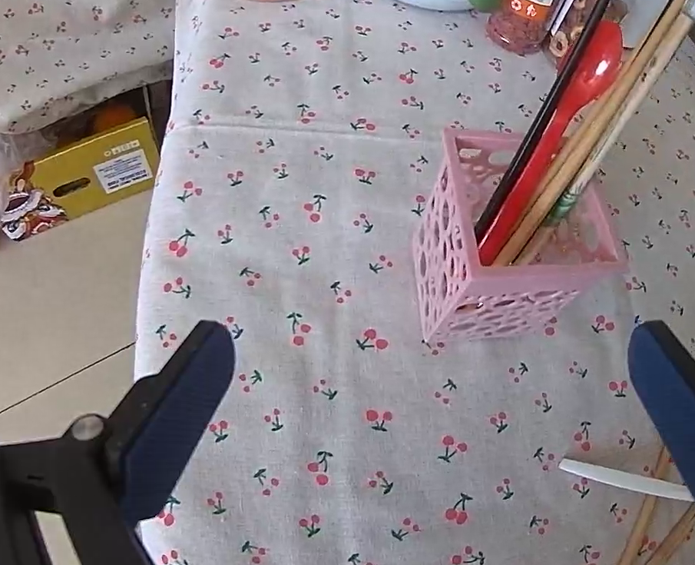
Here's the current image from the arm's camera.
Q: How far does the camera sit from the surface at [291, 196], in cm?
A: 29.4
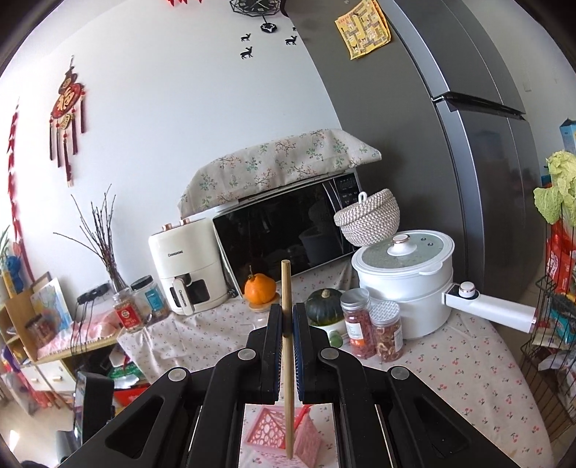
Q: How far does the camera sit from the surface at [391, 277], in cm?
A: 37.0
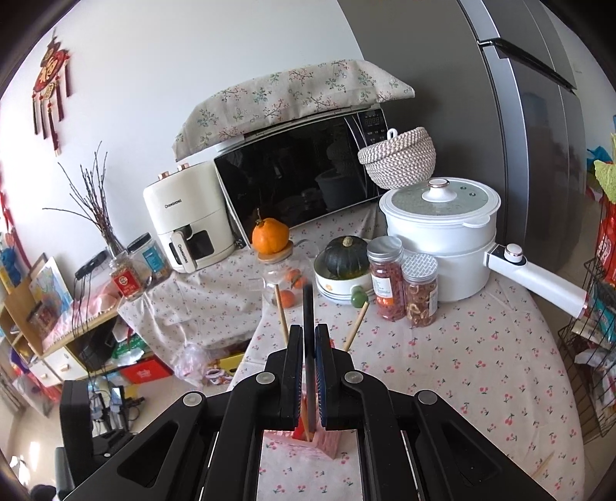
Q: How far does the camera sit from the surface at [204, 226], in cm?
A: 60.4
